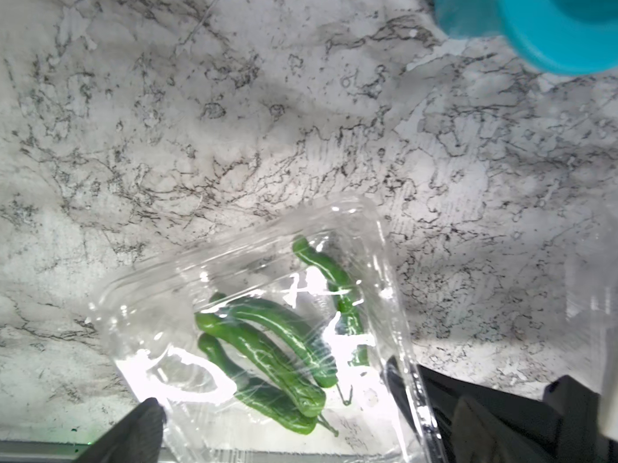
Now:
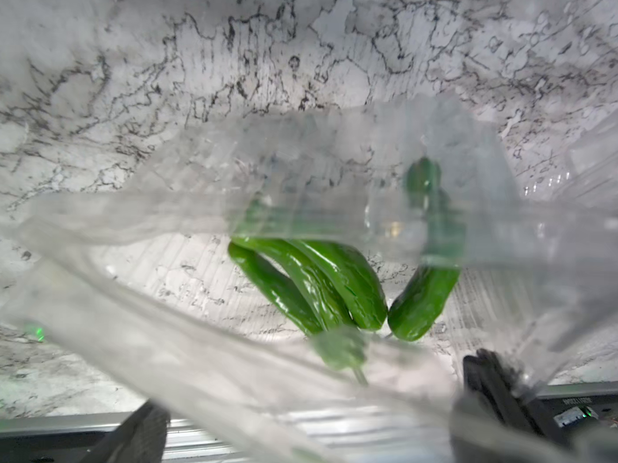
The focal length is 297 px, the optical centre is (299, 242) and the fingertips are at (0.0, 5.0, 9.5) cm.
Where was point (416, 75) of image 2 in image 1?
[470, 157]
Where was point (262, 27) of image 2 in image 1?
[361, 131]
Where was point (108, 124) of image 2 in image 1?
[253, 195]
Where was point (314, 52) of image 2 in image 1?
[395, 145]
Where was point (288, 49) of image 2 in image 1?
[377, 144]
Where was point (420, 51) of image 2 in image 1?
[472, 141]
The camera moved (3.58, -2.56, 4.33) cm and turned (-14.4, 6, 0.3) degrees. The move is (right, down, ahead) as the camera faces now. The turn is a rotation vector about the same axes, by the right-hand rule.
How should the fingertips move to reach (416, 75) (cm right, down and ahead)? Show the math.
In image 1: (470, 157)
Lens distortion: small
Corrected for the turn = (470, 157) rotated by (14.4, -6, -0.3) degrees = (446, 75)
Parallax in x = 446 - 416 = 30 px
Pixels from centre = 446 - 299 = 147 px
Depth = (focal length · move right - pixels from centre · move ahead) / parallax = (297 · 3.58 - 147 · 4.33) / 30 = (1063.26 - 636.51) / 30 = 426.75 / 30 = 14.2 cm
Right of the camera ≈ 5.5 cm
Down from the camera ≈ -7.6 cm
From the fingertips = (right, down, depth) - fingertips = (5.5, -7.6, 14.2) - (0.0, 5.0, 9.5) = (5.5, -12.6, 4.7) cm
Between the fingers? no
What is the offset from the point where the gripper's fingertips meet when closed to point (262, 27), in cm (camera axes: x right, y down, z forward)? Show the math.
In image 1: (361, 131)
Lens distortion: small
Corrected for the turn = (361, 131) rotated by (14.4, -6, -0.3) degrees = (334, 38)
Parallax in x = 334 - 262 = 72 px
Pixels from centre = 334 - 299 = 35 px
Depth = (focal length · move right - pixels from centre · move ahead) / parallax = (297 · 3.58 - 35 · 4.33) / 72 = (1063.26 - 151.55) / 72 = 911.71 / 72 = 12.7 cm
Right of the camera ≈ -1.6 cm
Down from the camera ≈ -8.7 cm
From the fingertips = (right, down, depth) - fingertips = (-1.6, -8.7, 12.7) - (0.0, 5.0, 9.5) = (-1.6, -13.7, 3.2) cm
Between the fingers? no
